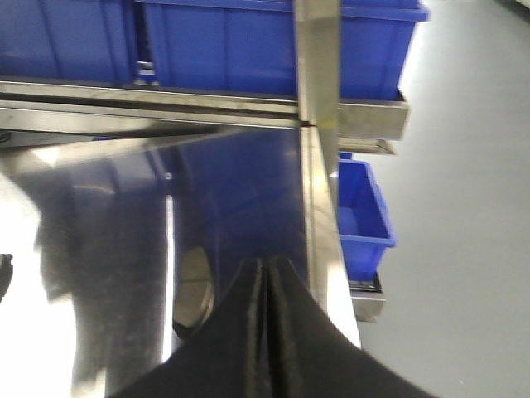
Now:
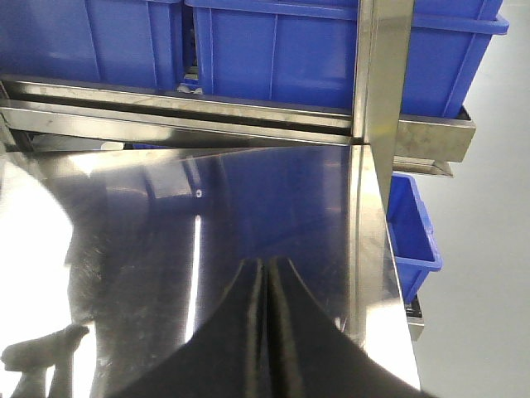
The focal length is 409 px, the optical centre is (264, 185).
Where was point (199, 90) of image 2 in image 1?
[156, 82]
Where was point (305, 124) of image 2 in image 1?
[256, 111]
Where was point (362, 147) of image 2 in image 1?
[309, 129]
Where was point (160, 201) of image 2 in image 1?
[125, 186]
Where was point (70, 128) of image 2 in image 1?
[31, 122]
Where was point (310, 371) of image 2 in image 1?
on the gripper
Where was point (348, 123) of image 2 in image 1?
[295, 108]
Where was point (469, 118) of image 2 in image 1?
[404, 100]
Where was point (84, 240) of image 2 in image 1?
[52, 224]
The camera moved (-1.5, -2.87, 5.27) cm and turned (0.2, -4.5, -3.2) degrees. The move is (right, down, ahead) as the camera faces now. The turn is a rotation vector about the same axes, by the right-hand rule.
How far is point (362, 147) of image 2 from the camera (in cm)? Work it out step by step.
Same point in image 1: (309, 129)
Lens distortion: small
With the camera's turn undone = (309, 129) rotated by (-0.2, 4.5, 3.2) degrees = (345, 133)
Disparity in x = 345 − 362 = -17 px
Pixels from centre = 345 − 264 = 81 px
Depth = (focal length × move right − pixels from centre × move ahead) / disparity = (409 × (-1.5) − 81 × 5.27) / (-17) = (-613.5 − 426.87) / (-17) = -1040.37 / (-17) = 61.2 cm
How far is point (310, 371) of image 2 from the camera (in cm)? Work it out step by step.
Same point in image 1: it moves with the camera, so can't triangulate
Estimated depth ≈ 6.4 cm
